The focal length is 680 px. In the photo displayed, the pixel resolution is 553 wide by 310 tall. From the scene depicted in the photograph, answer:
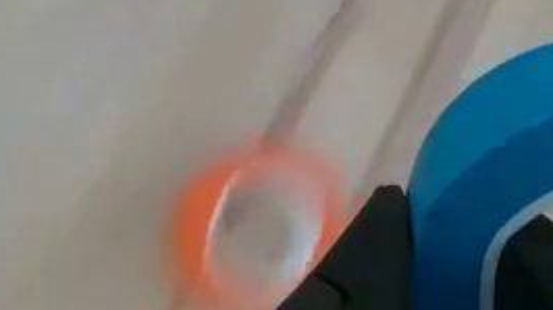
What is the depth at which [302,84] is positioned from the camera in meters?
0.30

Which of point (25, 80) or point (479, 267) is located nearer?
point (479, 267)

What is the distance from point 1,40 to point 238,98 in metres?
0.09

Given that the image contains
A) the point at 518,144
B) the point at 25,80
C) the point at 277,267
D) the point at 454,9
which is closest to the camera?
the point at 518,144

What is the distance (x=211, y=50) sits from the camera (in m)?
0.28

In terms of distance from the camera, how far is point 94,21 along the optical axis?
26.9 centimetres

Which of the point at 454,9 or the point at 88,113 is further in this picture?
the point at 454,9

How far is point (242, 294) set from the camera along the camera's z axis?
0.26 metres

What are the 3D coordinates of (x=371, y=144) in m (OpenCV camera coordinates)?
(0.044, -0.005, 0.307)

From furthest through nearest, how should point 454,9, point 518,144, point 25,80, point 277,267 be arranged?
point 454,9
point 277,267
point 25,80
point 518,144

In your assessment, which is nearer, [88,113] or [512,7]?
[88,113]

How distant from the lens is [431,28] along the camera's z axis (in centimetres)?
32.6

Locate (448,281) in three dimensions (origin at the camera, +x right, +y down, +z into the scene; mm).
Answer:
(23, 17, 88)

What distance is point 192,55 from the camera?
0.28 metres

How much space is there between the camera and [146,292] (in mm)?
266

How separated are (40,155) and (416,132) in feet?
0.53

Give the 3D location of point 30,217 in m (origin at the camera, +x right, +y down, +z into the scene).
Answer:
(-0.085, 0.021, 0.255)

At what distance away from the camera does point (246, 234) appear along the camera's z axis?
0.928 feet

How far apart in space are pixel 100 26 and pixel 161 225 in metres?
0.08

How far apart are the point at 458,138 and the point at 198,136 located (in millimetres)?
198

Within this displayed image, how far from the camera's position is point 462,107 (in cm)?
9.5

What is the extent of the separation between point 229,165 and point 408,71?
0.11m

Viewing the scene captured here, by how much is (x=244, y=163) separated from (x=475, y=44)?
5.84 inches
